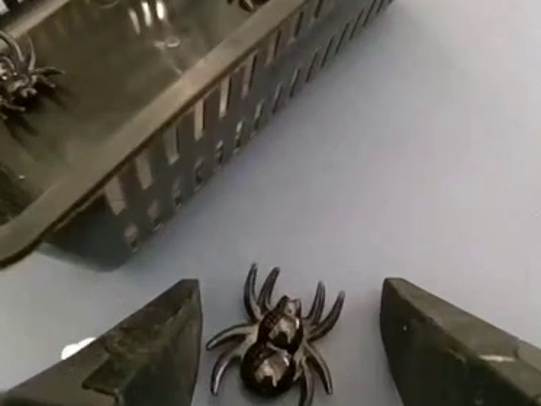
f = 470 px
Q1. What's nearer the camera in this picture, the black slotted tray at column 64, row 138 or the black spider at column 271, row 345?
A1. The closer one is the black spider.

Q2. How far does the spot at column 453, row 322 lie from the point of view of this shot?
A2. It's about 3.2 inches away.

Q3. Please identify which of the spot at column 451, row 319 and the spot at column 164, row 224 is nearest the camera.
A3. The spot at column 451, row 319 is closer.

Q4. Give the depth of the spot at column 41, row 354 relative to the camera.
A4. 4.0 inches or so.

